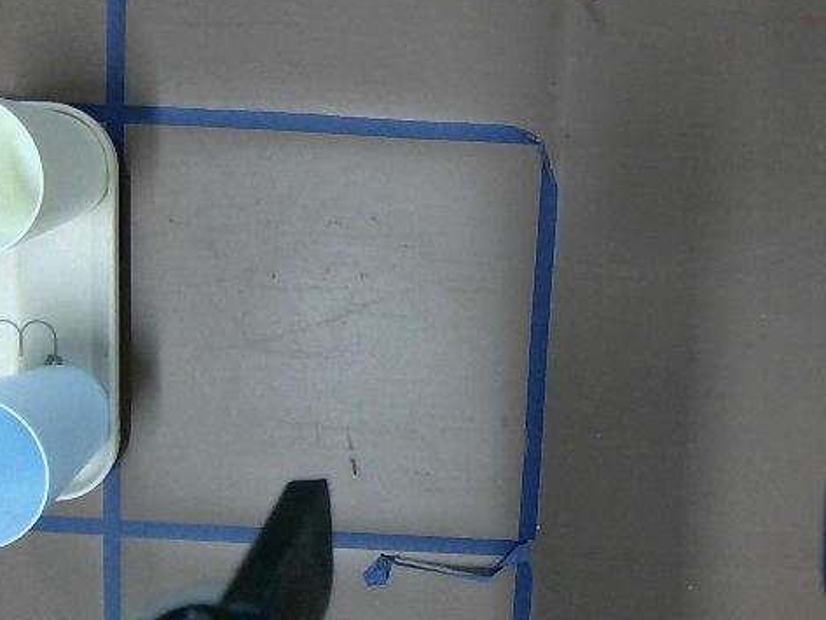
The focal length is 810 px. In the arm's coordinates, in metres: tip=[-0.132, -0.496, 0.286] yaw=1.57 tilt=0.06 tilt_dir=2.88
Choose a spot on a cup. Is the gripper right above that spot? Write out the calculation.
Cup: at (35, 427)
Where the gripper would land: (541, 278)
Offset right in the image: about -0.242 m
Offset up in the image: about -0.053 m
Image right, in the arm's axes = (cos(yaw), sin(yaw)) = (cos(1.57), sin(1.57)) = (0.001, 1.000)
Image up, in the arm's axes = (-sin(yaw), cos(yaw)) = (-1.000, 0.001)
Move = offset right * image right + offset up * image up = -0.242 * (0.001, 1.000) + (-0.053) * (-1.000, 0.001) = (0.053, -0.242) m
Goal = tip + move = (-0.132, -0.496) + (0.053, -0.242) = (-0.079, -0.738) m
Distance to move = sqrt(0.053^2 + (-0.242)^2) = 0.248 m
Lined up (within 0.02 m)? 0.248 >= 0.02, so no
